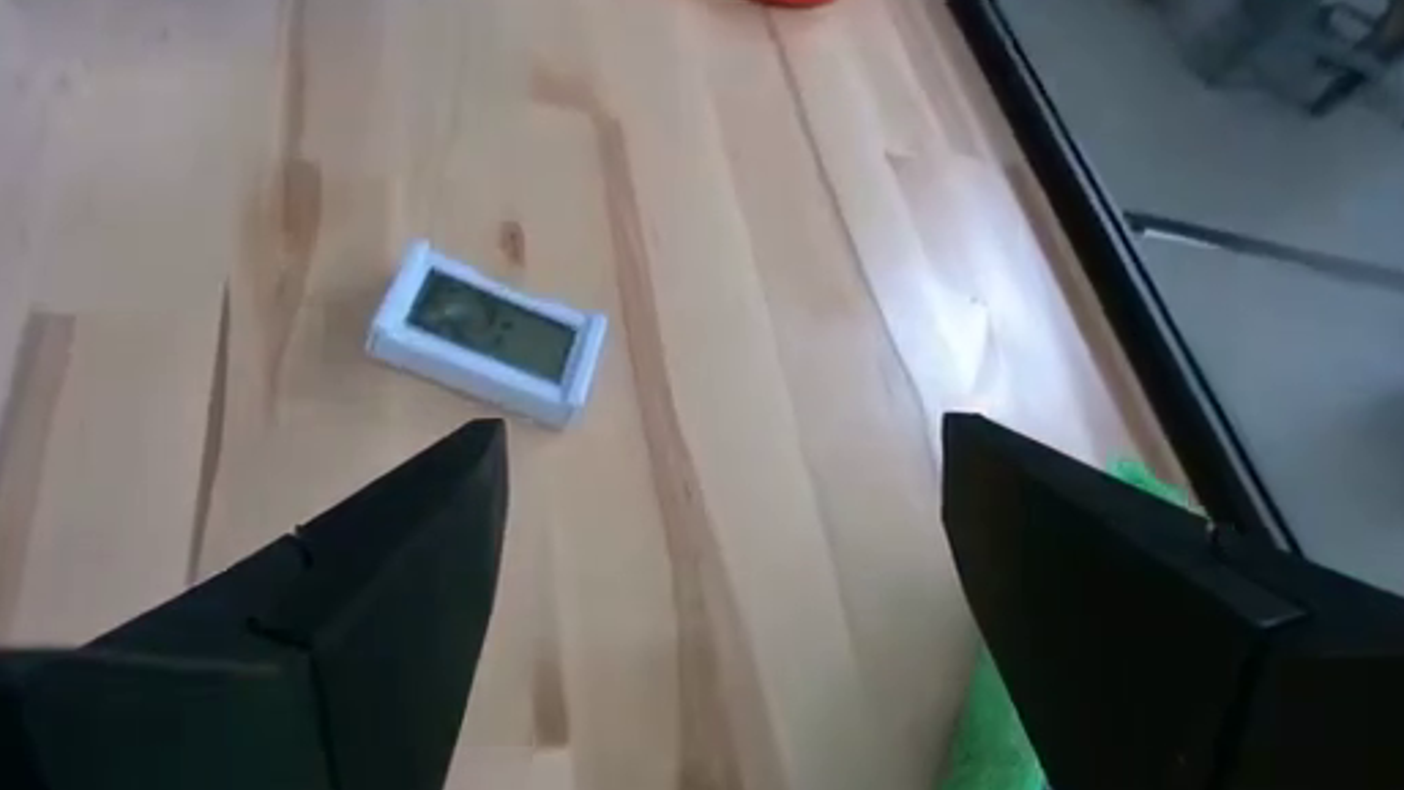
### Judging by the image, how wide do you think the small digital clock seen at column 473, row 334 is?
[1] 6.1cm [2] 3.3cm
2

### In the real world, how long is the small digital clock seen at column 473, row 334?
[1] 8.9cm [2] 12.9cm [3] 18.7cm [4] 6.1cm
4

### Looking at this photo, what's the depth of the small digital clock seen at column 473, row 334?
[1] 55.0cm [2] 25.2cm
2

